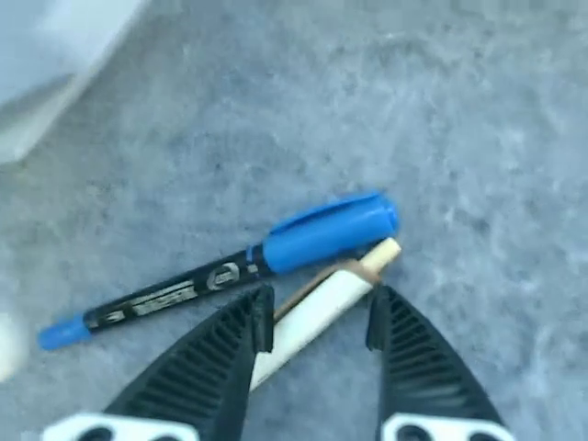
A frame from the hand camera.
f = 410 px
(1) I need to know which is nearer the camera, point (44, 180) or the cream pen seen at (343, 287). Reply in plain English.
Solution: The cream pen seen at (343, 287), I think.
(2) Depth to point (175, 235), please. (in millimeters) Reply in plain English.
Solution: It's about 154 millimeters away.
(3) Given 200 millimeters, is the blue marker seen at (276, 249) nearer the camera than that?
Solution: yes
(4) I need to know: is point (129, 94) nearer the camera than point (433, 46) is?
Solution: no
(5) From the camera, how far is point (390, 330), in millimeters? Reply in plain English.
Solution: Its depth is about 104 millimeters.
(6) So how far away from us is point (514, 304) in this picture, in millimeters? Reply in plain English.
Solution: Depth: 114 millimeters.
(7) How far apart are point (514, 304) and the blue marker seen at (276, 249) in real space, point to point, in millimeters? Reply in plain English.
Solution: They're about 69 millimeters apart.
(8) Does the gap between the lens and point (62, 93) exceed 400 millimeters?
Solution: no
